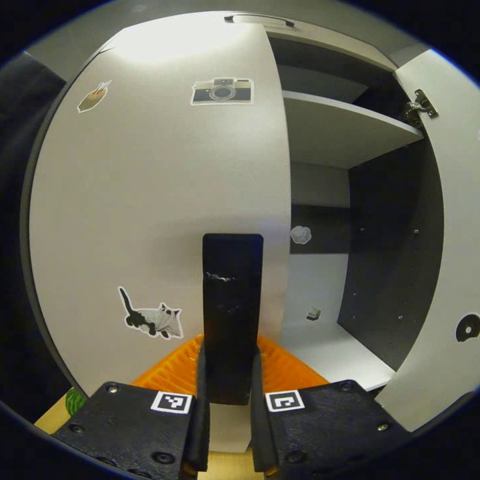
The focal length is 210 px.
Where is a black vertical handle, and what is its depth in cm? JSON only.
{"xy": [231, 249], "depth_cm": 10.2}
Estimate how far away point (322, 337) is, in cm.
41.2
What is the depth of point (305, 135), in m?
0.277
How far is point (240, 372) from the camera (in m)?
0.108
